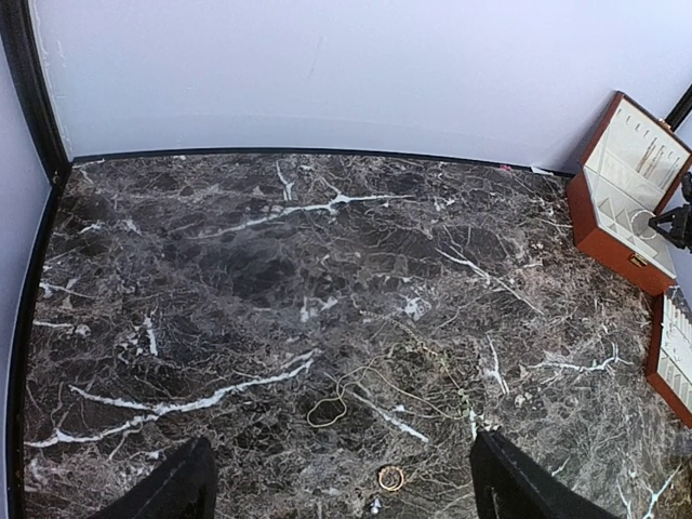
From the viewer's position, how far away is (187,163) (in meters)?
0.436

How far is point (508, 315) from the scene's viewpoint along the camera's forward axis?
1.361ft

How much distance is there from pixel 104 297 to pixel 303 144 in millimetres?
336

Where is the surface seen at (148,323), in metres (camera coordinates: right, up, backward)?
(-0.175, -0.058, -0.312)

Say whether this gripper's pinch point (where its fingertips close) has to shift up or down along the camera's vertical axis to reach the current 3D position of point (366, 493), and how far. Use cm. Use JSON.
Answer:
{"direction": "down", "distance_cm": 14.2}

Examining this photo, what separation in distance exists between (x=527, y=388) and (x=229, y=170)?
0.440 metres

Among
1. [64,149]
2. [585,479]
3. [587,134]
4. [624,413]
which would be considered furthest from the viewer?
[587,134]

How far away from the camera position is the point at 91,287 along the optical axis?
1.035ft

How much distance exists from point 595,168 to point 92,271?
82.5cm

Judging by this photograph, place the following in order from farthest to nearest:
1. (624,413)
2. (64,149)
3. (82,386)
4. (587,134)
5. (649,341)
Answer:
(587,134), (649,341), (64,149), (624,413), (82,386)

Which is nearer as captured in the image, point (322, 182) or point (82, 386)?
point (82, 386)

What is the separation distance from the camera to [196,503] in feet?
0.262

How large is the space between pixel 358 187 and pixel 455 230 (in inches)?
5.54

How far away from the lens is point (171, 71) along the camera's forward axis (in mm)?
374

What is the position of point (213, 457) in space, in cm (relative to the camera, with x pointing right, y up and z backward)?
(-10.0, -16.0, -26.2)

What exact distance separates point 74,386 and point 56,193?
268 millimetres

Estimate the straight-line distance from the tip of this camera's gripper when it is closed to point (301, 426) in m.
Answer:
0.223

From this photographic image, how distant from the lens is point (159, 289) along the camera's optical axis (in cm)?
33.5

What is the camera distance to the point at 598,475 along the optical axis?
0.311 meters

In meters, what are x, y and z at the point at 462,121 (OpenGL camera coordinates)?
(0.196, 0.218, -0.531)

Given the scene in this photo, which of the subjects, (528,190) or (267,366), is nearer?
(267,366)

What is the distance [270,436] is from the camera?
28.4 centimetres

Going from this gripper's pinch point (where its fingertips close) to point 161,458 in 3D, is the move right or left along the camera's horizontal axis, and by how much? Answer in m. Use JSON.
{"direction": "left", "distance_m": 0.145}

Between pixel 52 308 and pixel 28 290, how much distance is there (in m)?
0.061

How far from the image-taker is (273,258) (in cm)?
38.6

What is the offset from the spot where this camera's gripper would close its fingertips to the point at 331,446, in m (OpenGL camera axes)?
(-0.007, -0.104, -0.198)

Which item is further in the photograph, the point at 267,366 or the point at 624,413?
the point at 624,413
